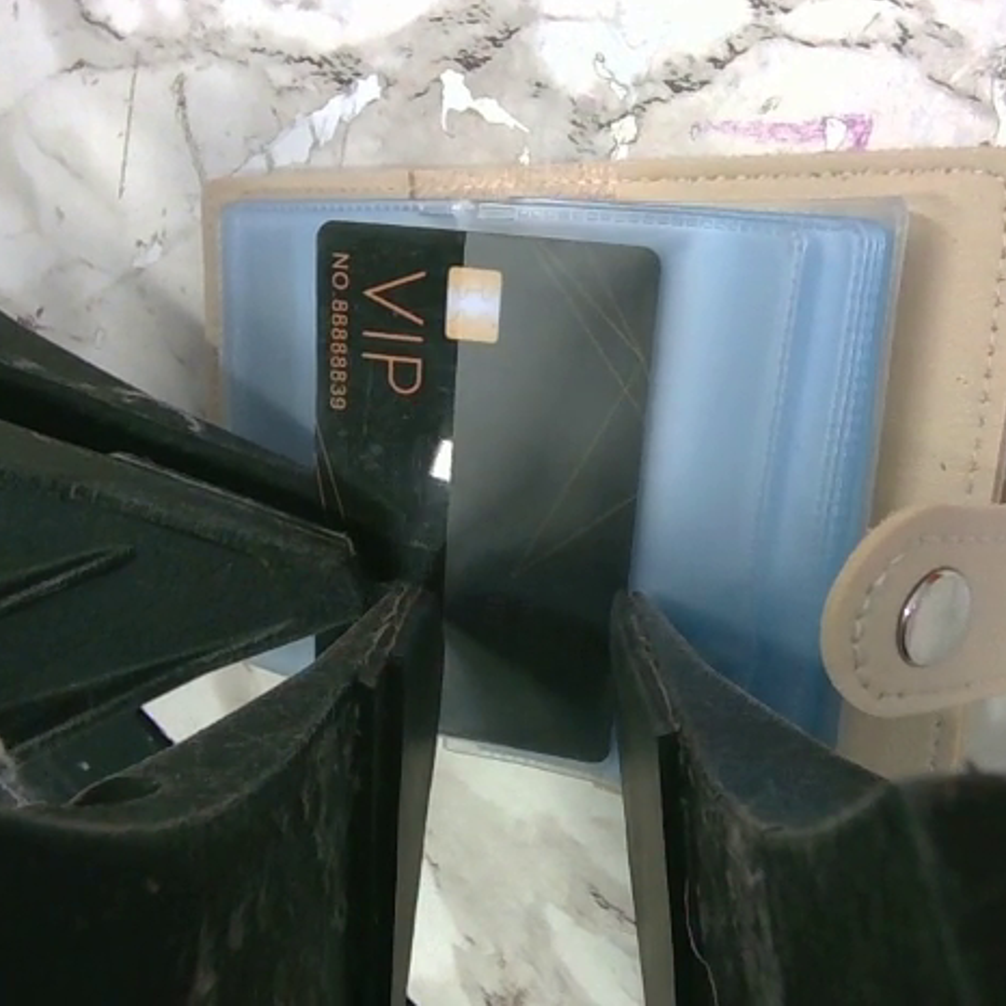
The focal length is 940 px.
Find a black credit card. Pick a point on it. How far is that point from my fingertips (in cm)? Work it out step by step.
Where the fingertips would meet: at (523, 613), depth ≈ 14.9 cm
Black credit card: at (484, 324), depth ≈ 14.5 cm
Forward = object depth − fingertip depth = 14.5 − 14.9 = -0.4 cm
Right of the fingertips ≈ -0.6 cm
Down from the fingertips ≈ -4.5 cm
Distance = √(forward² + right² + down²) = √((-0.4)² + (-0.6)² + (-4.5)²) = 4.6 cm
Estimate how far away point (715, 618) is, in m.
0.139
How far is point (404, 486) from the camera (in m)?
0.155
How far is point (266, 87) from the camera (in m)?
0.186
